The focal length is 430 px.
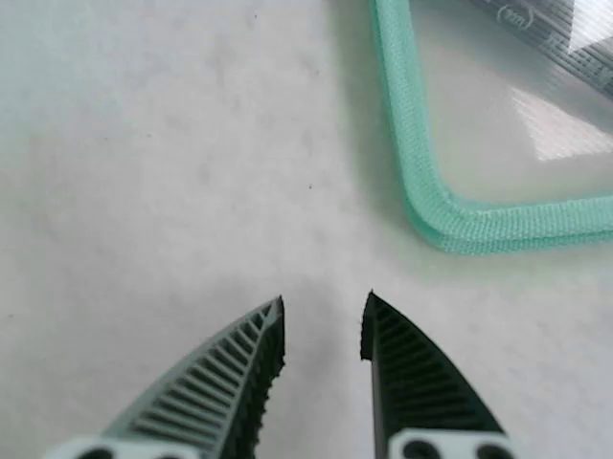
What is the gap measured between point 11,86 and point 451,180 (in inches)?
8.18

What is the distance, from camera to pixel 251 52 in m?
0.198

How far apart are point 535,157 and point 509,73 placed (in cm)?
4.1

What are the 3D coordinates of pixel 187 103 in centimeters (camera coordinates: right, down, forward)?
(-5.5, -5.7, 19.6)

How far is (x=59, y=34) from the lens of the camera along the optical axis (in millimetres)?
207

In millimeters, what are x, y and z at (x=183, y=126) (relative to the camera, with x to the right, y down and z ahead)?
(-56, -46, 194)

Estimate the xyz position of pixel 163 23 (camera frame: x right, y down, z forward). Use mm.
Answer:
(-68, -97, 203)

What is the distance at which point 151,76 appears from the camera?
0.199m

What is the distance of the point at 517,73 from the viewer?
19.6 centimetres

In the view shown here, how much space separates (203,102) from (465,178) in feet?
0.398

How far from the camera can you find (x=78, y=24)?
20.7 cm

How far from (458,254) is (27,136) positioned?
20.0 centimetres

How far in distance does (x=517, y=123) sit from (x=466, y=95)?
25mm

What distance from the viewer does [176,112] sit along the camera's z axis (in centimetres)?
19.5

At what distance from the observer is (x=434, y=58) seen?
0.199 m

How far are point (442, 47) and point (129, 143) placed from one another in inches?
5.87

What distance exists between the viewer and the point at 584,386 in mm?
173

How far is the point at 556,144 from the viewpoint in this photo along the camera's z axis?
189 millimetres
